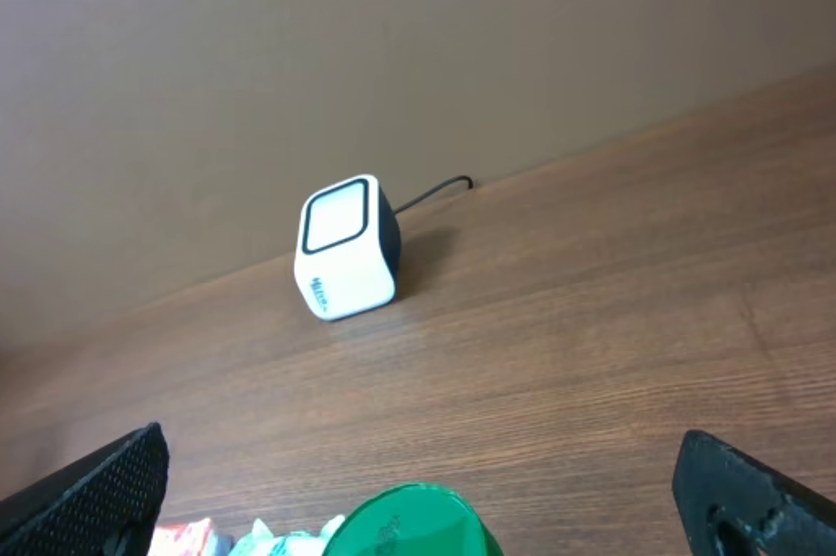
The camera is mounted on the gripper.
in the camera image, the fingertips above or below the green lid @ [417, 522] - above
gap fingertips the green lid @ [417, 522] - 0.11m
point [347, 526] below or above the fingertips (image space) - below
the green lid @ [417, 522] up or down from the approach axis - down
